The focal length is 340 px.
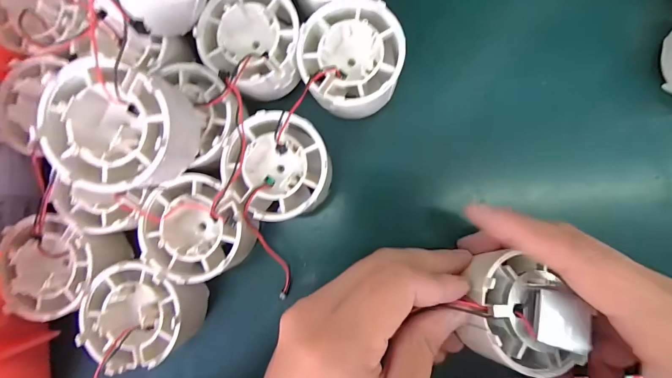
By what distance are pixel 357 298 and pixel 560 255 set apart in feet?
0.251

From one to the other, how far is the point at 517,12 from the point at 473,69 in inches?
1.82

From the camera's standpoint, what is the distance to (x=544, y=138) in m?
0.264

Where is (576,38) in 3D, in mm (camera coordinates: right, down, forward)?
(166, -104, 235)

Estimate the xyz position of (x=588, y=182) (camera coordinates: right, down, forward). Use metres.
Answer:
(0.182, -0.004, 0.245)

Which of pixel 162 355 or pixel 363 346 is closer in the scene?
pixel 363 346

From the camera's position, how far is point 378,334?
117 millimetres

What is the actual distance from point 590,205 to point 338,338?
0.227 metres

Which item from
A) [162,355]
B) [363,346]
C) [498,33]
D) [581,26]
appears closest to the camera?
[363,346]

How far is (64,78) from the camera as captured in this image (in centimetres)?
13.4

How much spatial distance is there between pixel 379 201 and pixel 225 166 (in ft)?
0.494

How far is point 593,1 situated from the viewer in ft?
0.728

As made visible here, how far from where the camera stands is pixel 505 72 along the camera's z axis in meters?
0.264

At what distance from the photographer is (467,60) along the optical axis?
26.8cm

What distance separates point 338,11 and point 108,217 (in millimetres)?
155

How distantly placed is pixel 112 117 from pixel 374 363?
0.478 ft

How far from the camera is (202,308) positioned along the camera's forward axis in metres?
0.189

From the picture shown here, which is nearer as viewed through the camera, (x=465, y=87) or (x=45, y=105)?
(x=45, y=105)

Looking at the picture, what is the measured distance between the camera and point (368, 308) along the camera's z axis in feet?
0.399

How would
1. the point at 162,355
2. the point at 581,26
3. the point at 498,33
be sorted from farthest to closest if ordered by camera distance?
the point at 498,33 → the point at 581,26 → the point at 162,355

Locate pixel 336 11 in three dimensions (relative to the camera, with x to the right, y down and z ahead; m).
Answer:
(0.000, -0.087, 0.166)

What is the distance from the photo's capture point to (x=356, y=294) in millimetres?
126

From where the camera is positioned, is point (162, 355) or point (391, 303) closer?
point (391, 303)
